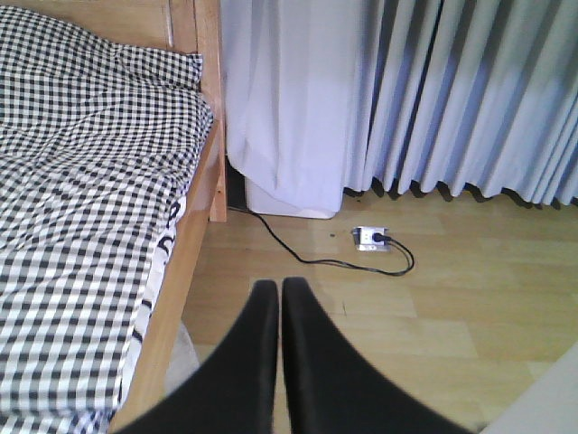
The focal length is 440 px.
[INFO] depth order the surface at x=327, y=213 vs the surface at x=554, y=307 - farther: the surface at x=327, y=213
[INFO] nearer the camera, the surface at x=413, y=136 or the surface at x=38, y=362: the surface at x=38, y=362
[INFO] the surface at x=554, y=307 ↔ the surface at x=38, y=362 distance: 1.4 m
